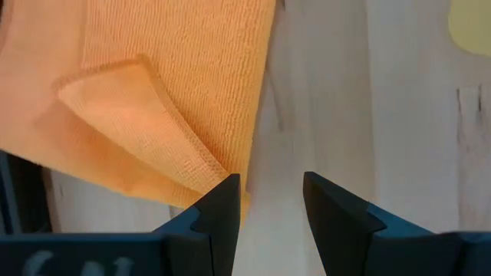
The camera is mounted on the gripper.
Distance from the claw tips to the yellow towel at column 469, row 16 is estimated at 13.5 centimetres.
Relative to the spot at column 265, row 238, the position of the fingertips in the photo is higher.
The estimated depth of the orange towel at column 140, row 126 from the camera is 13.7 centimetres.
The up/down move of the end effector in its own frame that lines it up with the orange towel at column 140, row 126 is 1.6 centimetres up.
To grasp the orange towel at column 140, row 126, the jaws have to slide left.
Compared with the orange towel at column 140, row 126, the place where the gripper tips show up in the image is lower.
